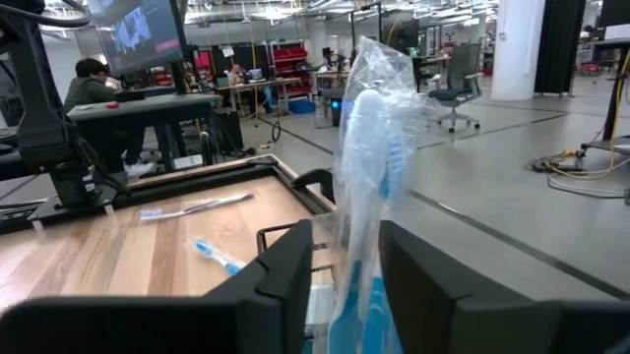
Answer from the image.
**Question:** My fingers vs the wrapped blue toothbrush at (366, 147): how far apart, left to right?
**Answer:** I'd say 0.2 inches right.

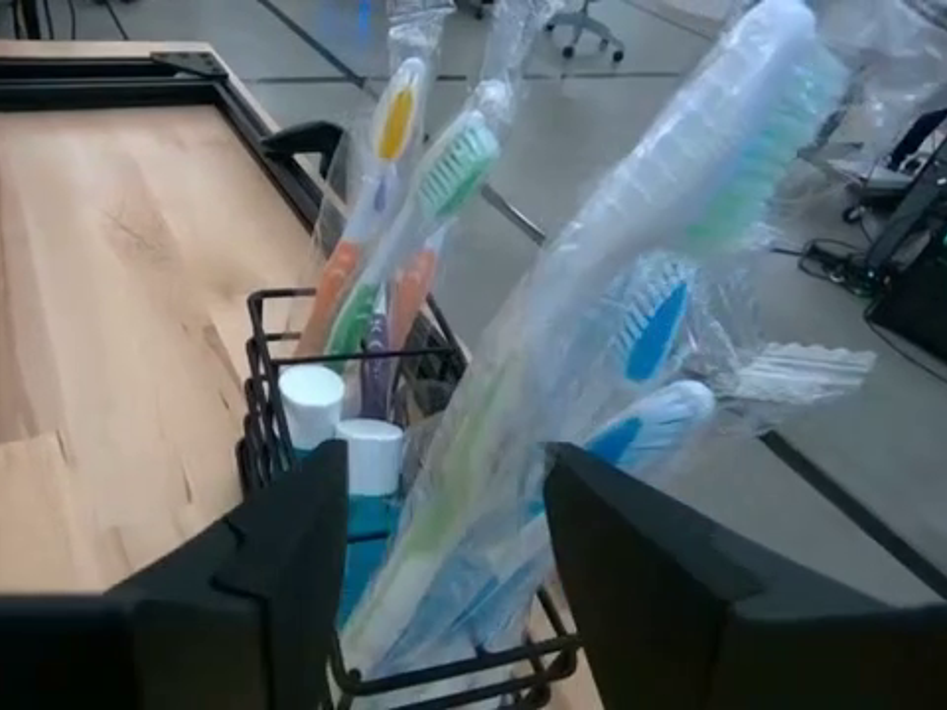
**Question:** My fingers vs the caddy at (346, 298): how far apart, left to right?
**Answer:** I'd say 1.0 inches left.

